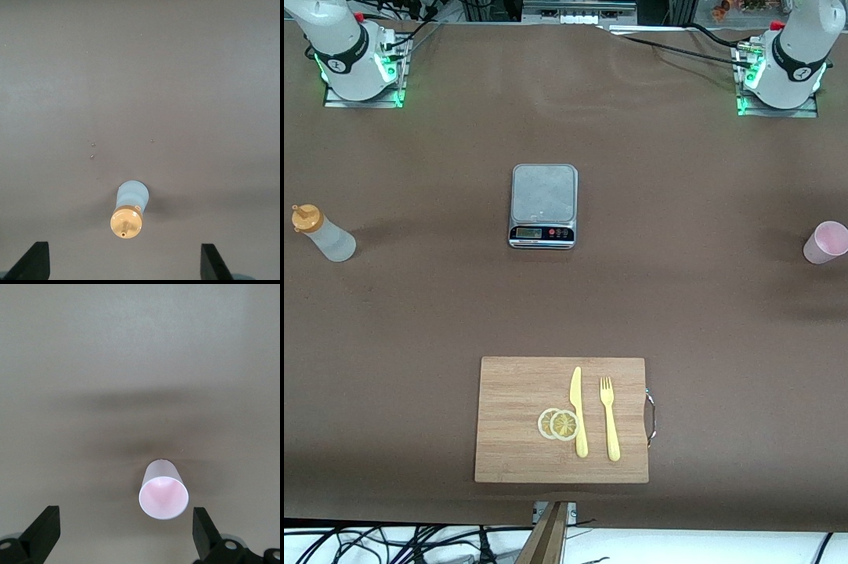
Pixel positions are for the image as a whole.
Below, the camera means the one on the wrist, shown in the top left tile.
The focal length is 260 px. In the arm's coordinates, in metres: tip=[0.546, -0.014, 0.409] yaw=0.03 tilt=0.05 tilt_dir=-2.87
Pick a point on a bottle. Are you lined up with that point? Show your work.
Bottle: at (128, 217)
Where the gripper would land: (145, 158)
Error right in the picture ≈ -0.024 m
Error up in the picture ≈ -0.075 m
Picture right, in the arm's axes = (cos(yaw), sin(yaw)) = (cos(0.03), sin(0.03)) = (1.000, 0.030)
Picture up, in the arm's axes = (-sin(yaw), cos(yaw)) = (-0.030, 1.000)
Move = error right · picture right + error up · picture up = -0.024 · (1.000, 0.030) + (-0.075) · (-0.030, 1.000) = (-0.022, -0.076) m
New position = tip + move = (0.546, -0.014) + (-0.022, -0.076) = (0.524, -0.090) m
Length of the move = √((-0.022)² + (-0.076)²) = 0.079 m
Lined up (within 0.02 m)? 0.079 ≥ 0.02, so no
